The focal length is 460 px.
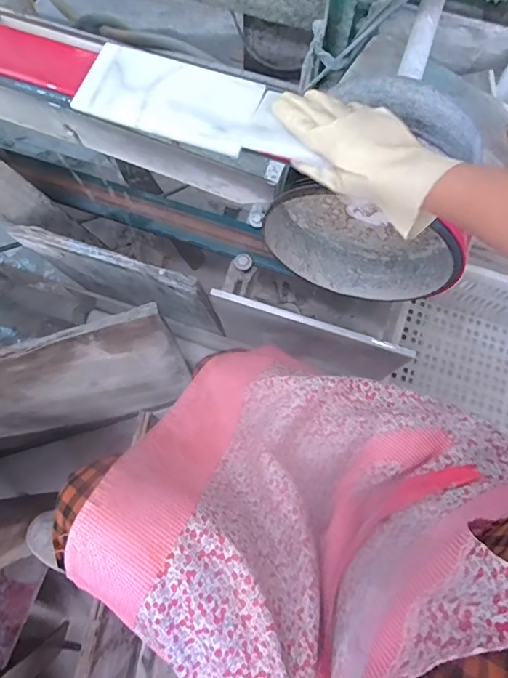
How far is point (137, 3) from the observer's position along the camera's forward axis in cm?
154.9

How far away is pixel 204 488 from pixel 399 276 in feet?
1.56

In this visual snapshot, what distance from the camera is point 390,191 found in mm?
428

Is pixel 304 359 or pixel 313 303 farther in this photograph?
pixel 313 303

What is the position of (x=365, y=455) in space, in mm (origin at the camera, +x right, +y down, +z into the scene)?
(111, 117, 459)

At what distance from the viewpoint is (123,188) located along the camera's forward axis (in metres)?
0.81

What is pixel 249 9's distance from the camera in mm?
1054

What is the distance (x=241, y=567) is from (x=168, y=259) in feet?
3.40

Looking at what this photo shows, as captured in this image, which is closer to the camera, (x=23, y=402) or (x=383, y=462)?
(x=383, y=462)

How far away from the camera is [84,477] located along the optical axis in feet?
1.26

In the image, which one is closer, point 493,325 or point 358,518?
point 358,518

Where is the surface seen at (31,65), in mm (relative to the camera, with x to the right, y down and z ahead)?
(-265, -325, 539)

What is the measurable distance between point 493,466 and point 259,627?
0.837 feet

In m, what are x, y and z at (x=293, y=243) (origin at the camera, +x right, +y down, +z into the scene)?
(0.065, -0.155, 0.742)

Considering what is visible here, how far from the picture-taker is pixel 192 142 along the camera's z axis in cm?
50.4

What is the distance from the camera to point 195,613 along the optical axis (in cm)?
34.9

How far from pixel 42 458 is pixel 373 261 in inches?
37.68

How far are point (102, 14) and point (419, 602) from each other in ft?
6.43

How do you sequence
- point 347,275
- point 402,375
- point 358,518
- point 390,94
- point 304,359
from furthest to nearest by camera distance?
point 402,375 → point 304,359 → point 347,275 → point 390,94 → point 358,518

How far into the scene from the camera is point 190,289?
64.5cm

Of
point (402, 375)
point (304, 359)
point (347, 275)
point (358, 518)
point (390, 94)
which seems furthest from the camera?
point (402, 375)

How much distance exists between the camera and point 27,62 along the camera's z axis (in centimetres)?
54.1

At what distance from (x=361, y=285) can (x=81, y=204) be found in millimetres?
518
